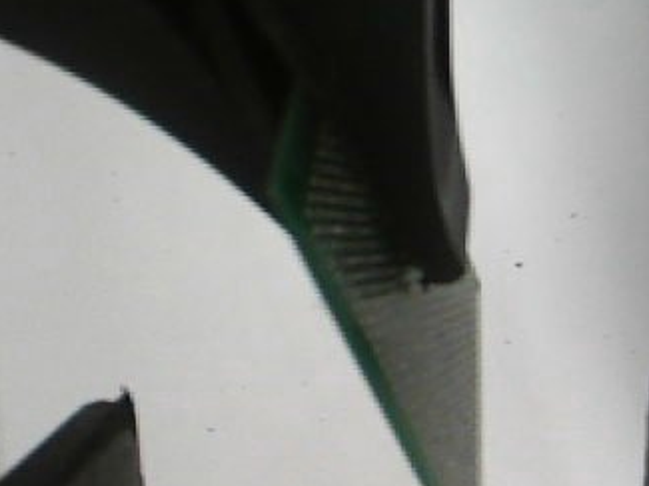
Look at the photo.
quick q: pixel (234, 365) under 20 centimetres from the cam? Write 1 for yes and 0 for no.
0
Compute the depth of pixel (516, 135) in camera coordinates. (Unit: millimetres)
around 275 millimetres
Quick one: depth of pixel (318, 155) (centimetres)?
around 10.6 centimetres
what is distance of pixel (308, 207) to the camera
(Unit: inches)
around 3.9 inches
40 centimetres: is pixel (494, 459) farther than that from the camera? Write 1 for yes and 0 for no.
0
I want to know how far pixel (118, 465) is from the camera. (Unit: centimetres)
around 10.9 centimetres
